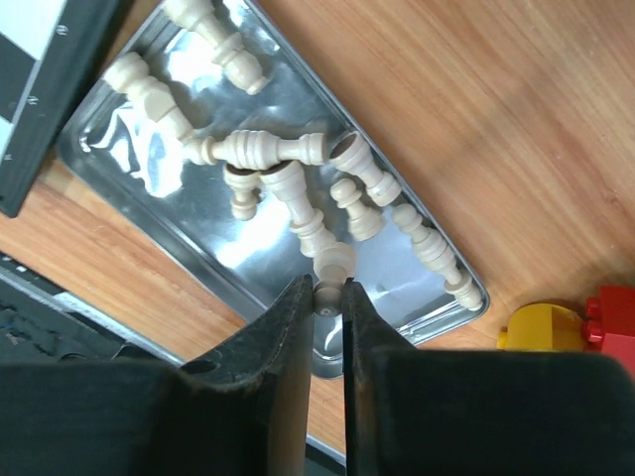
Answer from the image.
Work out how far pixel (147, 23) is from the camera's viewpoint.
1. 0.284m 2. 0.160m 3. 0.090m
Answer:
2
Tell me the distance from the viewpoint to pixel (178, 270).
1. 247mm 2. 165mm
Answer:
1
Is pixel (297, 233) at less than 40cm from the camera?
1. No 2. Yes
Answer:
2
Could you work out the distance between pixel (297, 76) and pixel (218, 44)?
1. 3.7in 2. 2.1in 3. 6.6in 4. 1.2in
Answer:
4
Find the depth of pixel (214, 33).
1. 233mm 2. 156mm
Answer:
2
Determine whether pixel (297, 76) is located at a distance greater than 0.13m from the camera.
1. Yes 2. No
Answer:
1
